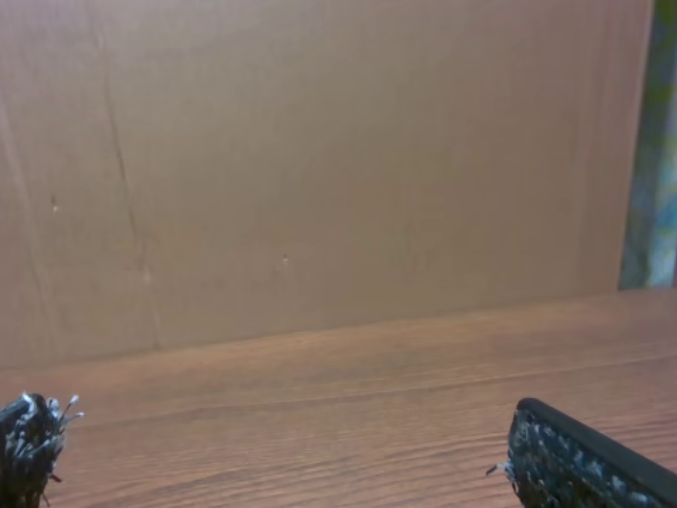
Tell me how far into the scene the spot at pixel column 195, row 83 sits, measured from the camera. 54.9 cm.
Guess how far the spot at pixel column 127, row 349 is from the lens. 63.2 cm.
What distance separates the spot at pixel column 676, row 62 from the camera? 62.4 cm.
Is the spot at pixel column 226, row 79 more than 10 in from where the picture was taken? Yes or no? Yes.
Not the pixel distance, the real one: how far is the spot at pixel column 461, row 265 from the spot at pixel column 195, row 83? 43.2 cm.
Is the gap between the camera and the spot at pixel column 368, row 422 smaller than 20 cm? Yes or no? No.
